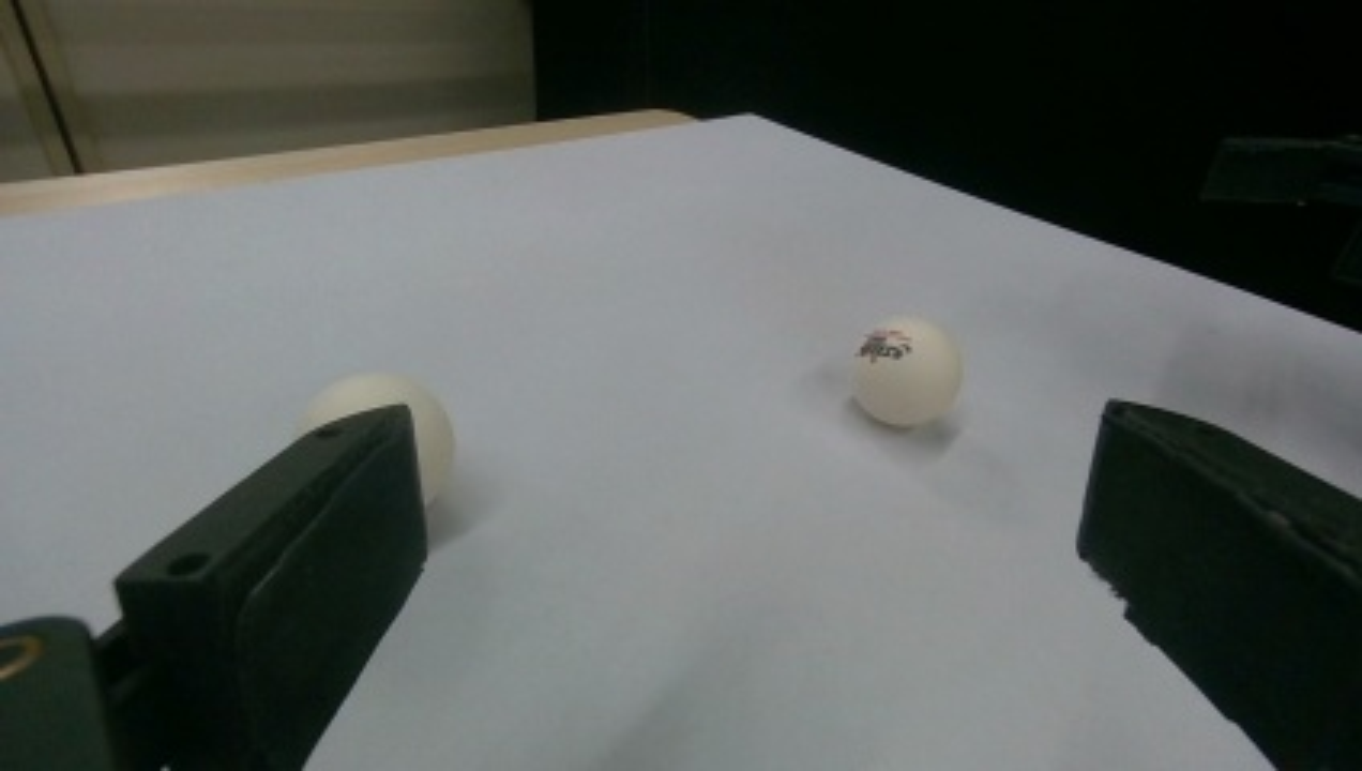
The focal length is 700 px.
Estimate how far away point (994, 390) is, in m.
0.293
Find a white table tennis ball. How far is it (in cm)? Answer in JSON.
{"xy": [377, 387], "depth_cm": 18.1}
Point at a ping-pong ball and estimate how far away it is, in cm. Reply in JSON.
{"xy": [910, 371], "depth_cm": 23.6}
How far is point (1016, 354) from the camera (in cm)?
31.9
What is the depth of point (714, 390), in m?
0.265
